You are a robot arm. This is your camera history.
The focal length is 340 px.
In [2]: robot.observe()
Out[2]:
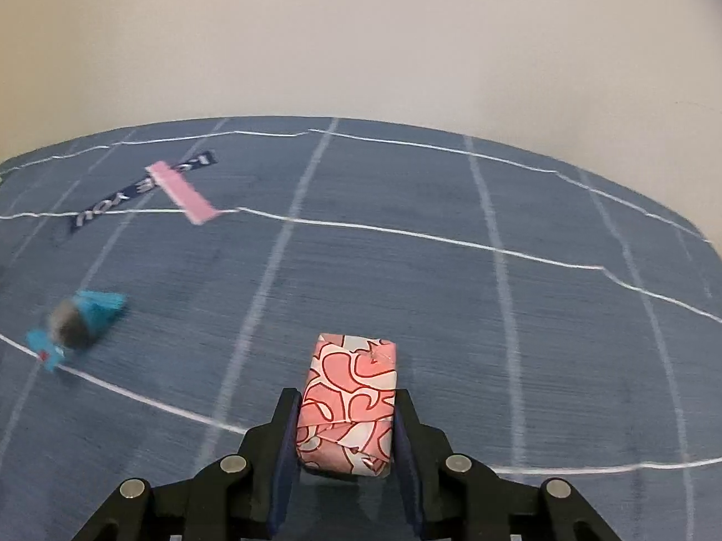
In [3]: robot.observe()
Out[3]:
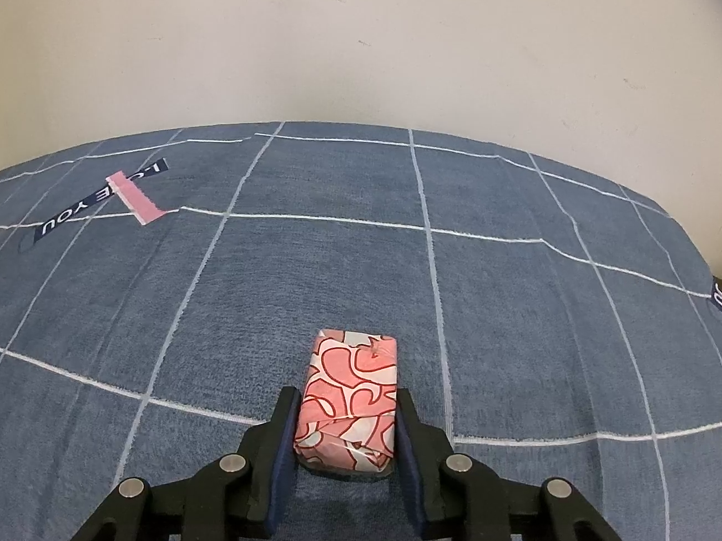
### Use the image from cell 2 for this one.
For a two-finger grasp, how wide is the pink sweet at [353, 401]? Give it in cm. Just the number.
3

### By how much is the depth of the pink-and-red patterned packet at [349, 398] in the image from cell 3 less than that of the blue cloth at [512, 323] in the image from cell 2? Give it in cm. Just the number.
5

